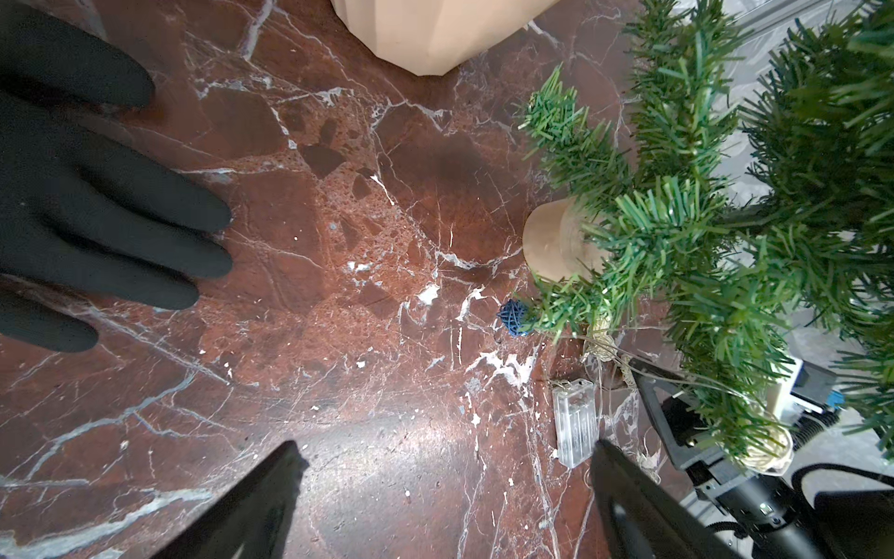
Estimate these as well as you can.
Input: Does the black glove sit on the left-hand side of the gripper in this picture?
Output: yes
Input: fingertips to the black glove, forward component along the approach axis only?
Output: about 92 mm
Input: In the picture from the camera on the wrist, what's the up/down difference between the black glove and the gripper's direction line?
Output: 42 mm up
